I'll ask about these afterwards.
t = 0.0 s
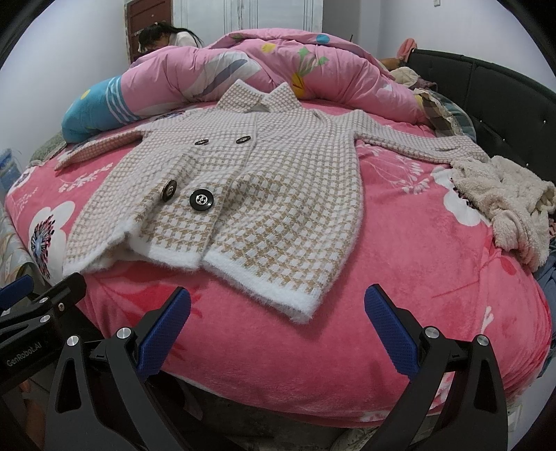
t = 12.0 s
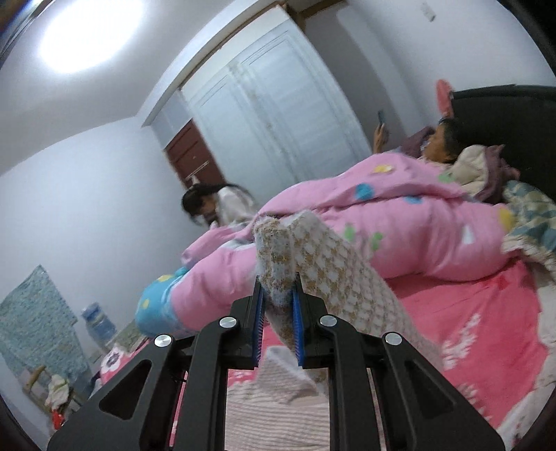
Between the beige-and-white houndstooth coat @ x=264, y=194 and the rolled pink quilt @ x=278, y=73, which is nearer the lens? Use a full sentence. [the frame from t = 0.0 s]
Between the rolled pink quilt @ x=278, y=73 and the beige-and-white houndstooth coat @ x=264, y=194, the one closer to the camera is the beige-and-white houndstooth coat.
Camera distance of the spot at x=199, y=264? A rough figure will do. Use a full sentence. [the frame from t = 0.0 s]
The estimated depth of the spot at x=199, y=264 from the camera is 8 inches.
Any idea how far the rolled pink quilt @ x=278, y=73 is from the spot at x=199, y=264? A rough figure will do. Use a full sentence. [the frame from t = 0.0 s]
The vector from the rolled pink quilt @ x=278, y=73 to the spot at x=199, y=264 has a length of 28 inches.
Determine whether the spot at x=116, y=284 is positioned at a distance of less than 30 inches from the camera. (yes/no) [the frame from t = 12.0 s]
no
